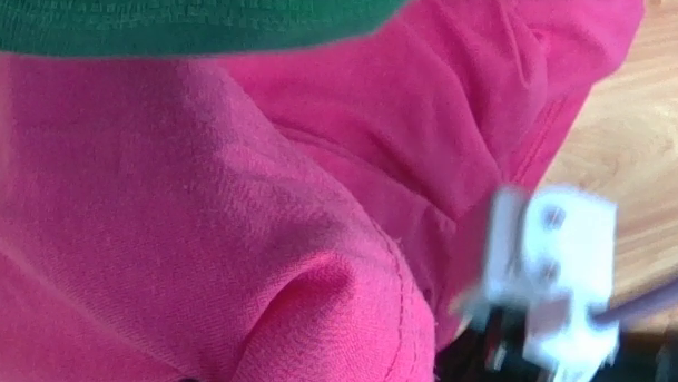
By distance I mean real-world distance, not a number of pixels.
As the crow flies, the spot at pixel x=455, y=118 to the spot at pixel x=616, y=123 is 14.9 cm.
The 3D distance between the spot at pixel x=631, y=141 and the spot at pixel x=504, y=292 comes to 28.3 cm.
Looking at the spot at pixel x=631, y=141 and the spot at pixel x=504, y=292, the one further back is the spot at pixel x=631, y=141.
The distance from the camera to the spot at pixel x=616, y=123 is 48.1 cm.
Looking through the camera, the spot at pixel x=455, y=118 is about 38.1 cm away.
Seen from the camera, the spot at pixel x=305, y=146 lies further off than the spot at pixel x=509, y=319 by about 10.3 cm.
